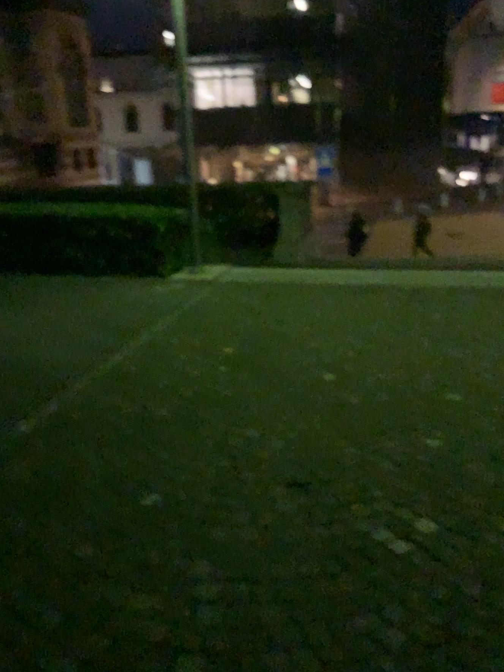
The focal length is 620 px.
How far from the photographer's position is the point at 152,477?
9.07 feet

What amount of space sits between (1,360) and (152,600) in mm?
2799

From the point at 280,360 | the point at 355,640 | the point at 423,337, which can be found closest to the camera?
the point at 355,640

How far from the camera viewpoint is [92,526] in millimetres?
2429

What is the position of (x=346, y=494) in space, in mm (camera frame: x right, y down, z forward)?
(395, 665, 2595)

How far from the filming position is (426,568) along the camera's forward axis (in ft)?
7.05

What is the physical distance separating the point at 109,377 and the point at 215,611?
87.7 inches

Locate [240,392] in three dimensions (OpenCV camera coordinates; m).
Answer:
(-0.07, 0.33, 3.69)

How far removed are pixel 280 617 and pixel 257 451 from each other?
1099 mm

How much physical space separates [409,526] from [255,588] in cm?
68

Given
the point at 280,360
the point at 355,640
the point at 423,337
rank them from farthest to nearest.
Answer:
the point at 423,337 > the point at 280,360 > the point at 355,640

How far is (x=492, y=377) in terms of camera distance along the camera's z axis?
378 centimetres

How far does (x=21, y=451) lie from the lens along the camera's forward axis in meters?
3.05

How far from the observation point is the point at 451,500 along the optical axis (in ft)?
8.31

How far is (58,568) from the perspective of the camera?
219 cm

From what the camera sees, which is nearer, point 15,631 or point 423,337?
point 15,631

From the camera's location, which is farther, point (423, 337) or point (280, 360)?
point (423, 337)

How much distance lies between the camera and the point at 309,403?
139 inches

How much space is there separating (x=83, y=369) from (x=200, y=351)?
0.81m

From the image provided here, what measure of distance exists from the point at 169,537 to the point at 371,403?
5.11 feet

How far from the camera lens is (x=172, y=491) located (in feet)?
8.68

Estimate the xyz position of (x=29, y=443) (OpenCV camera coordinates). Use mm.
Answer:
(-1127, 544, 3130)
